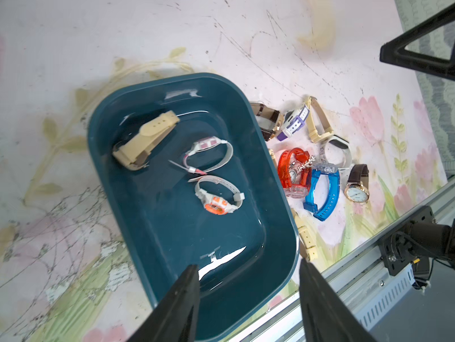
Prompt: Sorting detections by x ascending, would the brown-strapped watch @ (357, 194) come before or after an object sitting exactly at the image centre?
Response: after

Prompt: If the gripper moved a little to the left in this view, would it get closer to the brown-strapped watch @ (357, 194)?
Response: no

